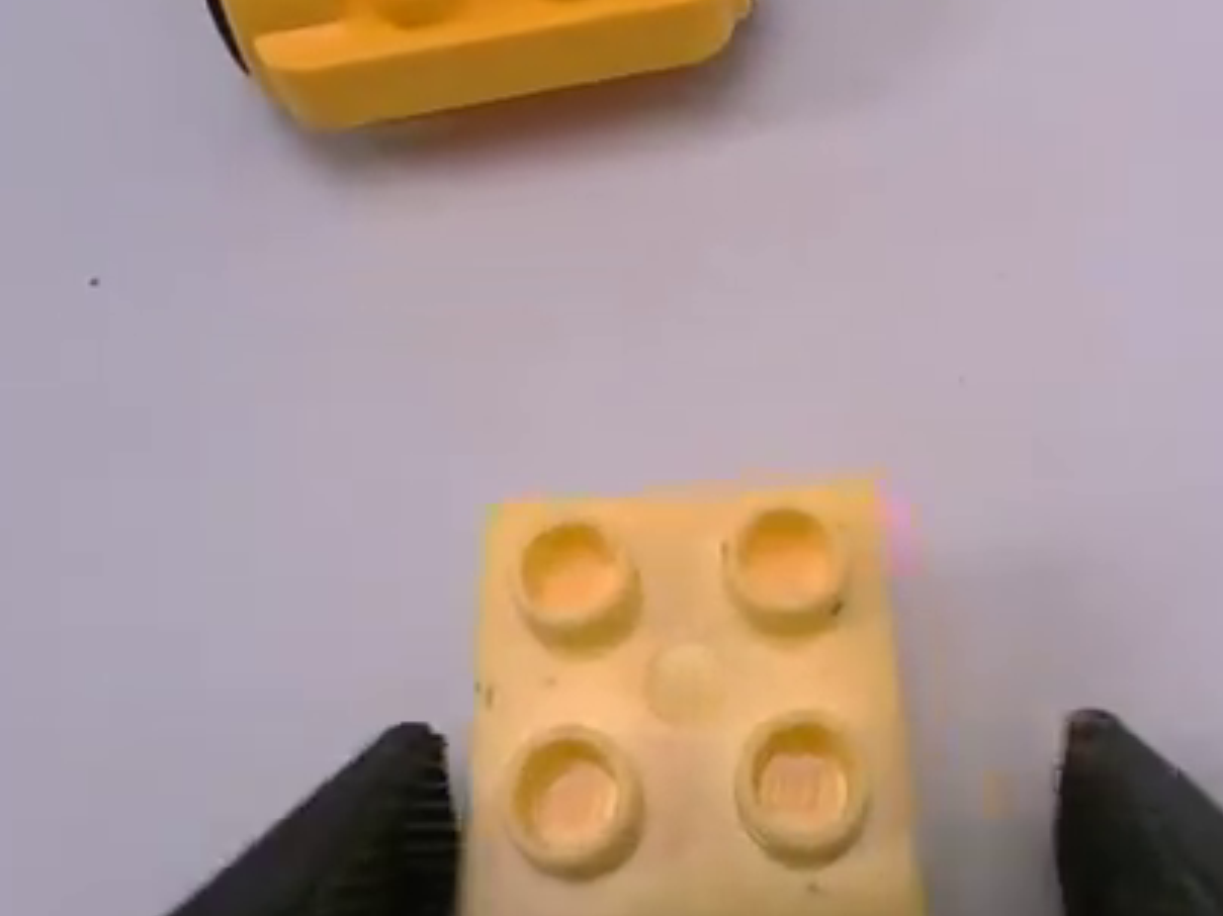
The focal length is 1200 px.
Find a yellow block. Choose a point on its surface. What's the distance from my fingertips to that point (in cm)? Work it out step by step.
Where the fingertips would meet: at (752, 783), depth ~ 9.5 cm
Yellow block: at (690, 856), depth ~ 8.1 cm
Forward = object depth - fingertip depth = 8.1 - 9.5 = -1.4 cm
Right of the fingertips ~ -0.4 cm
Down from the fingertips ~ 0.0 cm
Distance = sqrt(forward**2 + right**2 + down**2) = sqrt((-1.4)**2 + (-0.4)**2 + 0.0**2) = 1.5 cm
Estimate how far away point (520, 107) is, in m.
0.145
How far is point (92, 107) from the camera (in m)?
0.147
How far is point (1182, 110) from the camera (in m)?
0.141
